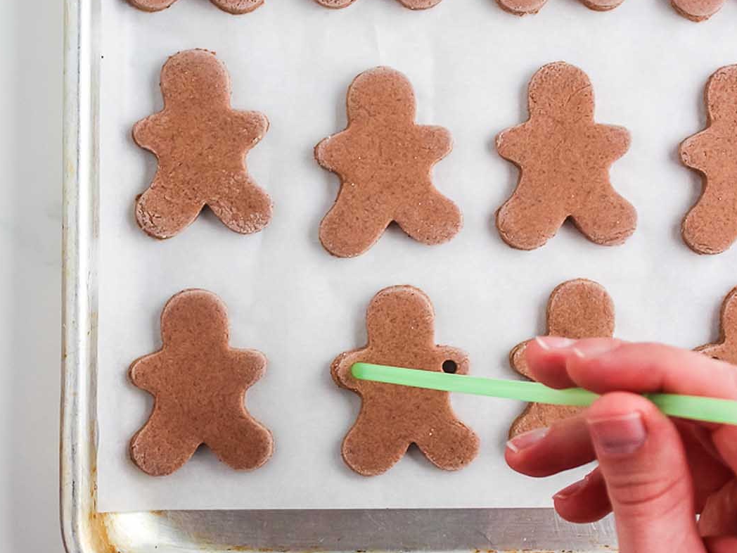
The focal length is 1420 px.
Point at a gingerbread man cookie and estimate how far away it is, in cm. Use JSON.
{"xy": [200, 152], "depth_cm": 49.1}
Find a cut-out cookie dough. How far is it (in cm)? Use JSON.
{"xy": [385, 169], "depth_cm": 49.5}
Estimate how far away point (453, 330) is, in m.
0.495
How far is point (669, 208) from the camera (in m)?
0.503
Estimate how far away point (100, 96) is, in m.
0.494
